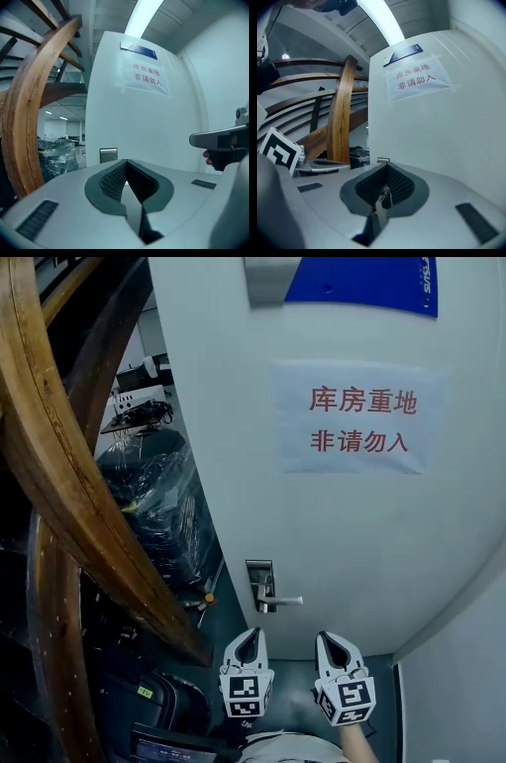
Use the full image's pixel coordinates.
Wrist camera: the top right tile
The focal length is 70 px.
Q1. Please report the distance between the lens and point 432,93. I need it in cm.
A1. Somewhere near 25.6 centimeters.

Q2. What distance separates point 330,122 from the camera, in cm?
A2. I'd say 56.9 centimeters.

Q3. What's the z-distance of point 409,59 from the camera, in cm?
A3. About 33.4 centimeters from the camera.

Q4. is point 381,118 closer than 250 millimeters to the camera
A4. No

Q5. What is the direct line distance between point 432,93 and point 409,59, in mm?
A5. About 269 millimeters, straight-line.

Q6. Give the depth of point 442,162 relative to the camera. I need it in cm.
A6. I'd estimate 20.1 centimeters.

